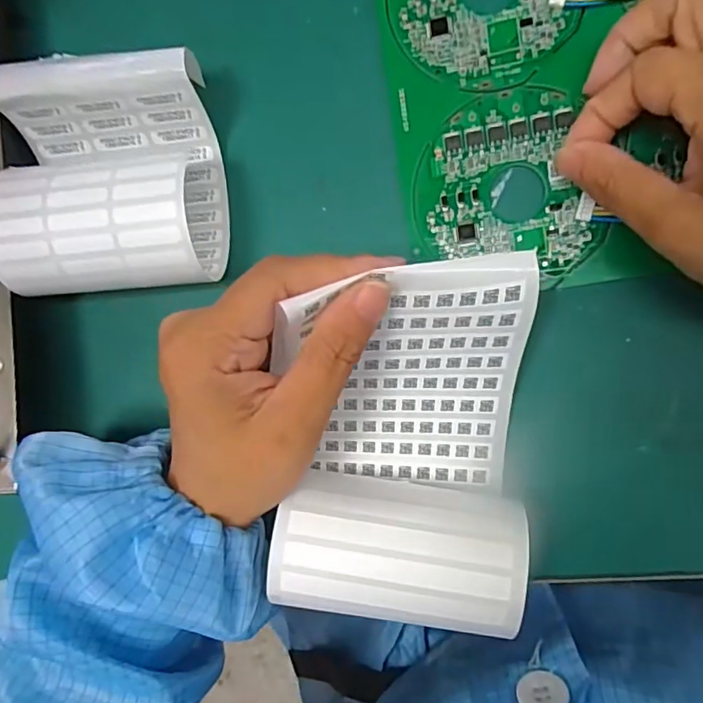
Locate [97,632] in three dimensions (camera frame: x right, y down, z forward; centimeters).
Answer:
(-9.5, 10.6, 20.3)

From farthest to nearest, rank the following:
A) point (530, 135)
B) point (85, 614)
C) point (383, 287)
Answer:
point (530, 135) → point (85, 614) → point (383, 287)

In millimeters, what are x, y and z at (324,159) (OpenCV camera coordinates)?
(-12, -83, 251)

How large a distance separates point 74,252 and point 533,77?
0.641ft

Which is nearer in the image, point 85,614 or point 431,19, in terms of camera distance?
point 85,614

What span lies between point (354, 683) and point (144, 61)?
41.0 cm

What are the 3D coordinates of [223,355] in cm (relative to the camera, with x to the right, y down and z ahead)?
(-3.9, 0.1, 17.1)

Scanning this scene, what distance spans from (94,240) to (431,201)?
13.5 centimetres

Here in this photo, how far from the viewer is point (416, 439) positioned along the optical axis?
23.6 cm

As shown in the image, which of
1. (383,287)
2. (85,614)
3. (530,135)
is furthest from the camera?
(530,135)

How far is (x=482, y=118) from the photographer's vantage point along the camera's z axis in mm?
239

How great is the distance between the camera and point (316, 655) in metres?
0.463

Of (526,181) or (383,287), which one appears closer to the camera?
(383,287)

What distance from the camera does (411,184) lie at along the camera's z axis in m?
0.244

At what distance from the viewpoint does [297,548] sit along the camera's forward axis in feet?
0.647

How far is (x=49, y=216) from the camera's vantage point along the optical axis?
0.218 m

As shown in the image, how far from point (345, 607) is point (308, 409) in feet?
0.263

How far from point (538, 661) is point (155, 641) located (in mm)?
158

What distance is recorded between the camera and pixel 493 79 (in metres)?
0.239

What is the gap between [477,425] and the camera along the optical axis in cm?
23.2

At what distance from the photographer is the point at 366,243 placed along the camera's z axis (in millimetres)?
247

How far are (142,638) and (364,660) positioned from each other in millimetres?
232

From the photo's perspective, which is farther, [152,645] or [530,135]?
[530,135]
